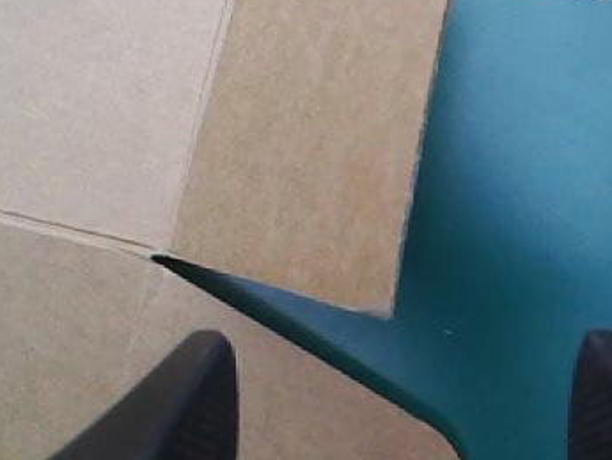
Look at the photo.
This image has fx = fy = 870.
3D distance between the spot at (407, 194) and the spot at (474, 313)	7.6 cm
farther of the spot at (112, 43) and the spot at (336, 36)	the spot at (112, 43)
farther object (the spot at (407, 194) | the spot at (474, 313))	the spot at (474, 313)
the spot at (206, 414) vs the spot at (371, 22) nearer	the spot at (206, 414)
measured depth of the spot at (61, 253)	25.8 cm
